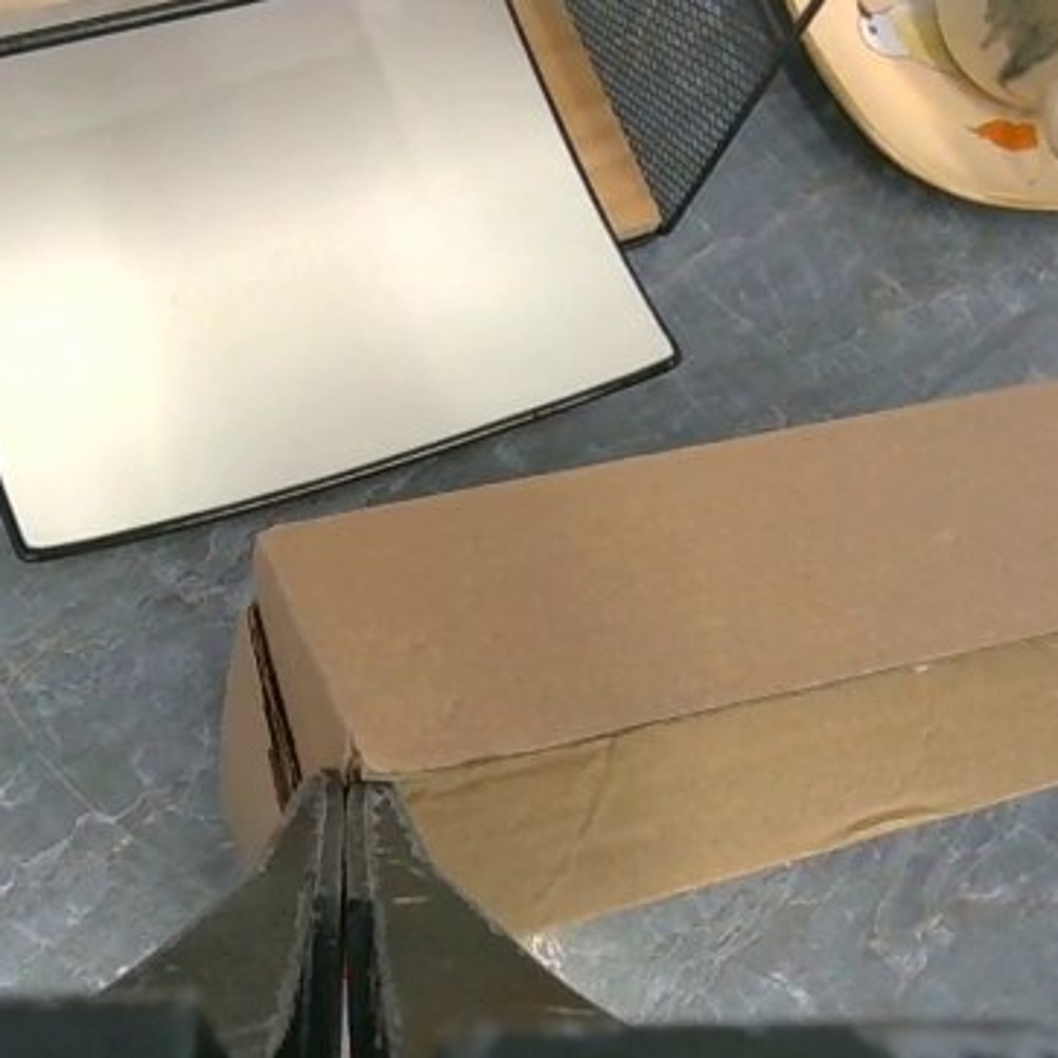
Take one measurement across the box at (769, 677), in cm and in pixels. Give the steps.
Real size ≈ 6.9 cm
Endpoints: (725, 444), (803, 854)
Size in the image = √((803 − 725)² + (854 − 444)²) = 417 px
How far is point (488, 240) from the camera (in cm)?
37.2
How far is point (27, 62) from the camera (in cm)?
36.5
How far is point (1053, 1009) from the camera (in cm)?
37.2
